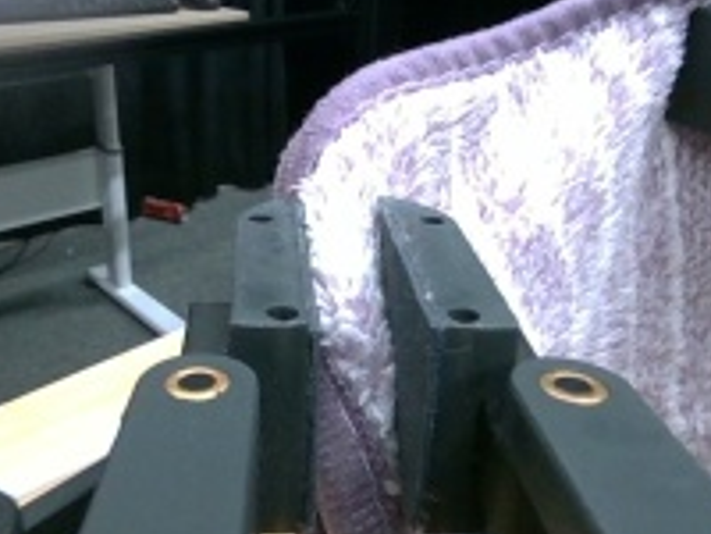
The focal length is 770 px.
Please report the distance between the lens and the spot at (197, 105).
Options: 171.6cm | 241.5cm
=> 241.5cm
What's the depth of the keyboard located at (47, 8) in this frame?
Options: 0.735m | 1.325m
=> 1.325m
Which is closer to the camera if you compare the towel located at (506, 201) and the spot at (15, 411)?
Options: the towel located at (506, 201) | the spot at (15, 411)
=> the towel located at (506, 201)
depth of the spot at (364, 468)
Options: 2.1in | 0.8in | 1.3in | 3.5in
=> 3.5in
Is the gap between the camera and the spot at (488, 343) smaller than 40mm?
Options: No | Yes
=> No
